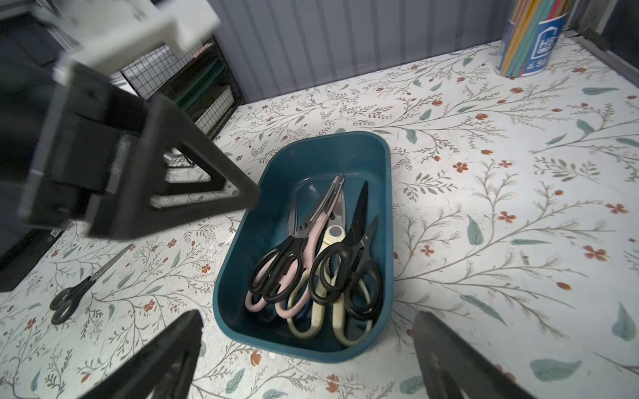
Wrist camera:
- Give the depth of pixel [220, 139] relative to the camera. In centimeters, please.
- Estimated at 57.5 centimeters.
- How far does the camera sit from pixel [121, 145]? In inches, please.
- It's about 3.9 inches away.
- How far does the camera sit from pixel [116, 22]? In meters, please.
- Pixel [116, 22] sits about 0.116 meters away.
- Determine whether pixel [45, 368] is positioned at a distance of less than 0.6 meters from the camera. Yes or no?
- yes
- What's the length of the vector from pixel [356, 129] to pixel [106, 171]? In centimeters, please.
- Approximately 38.3 centimeters.
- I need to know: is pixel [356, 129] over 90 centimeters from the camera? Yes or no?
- no
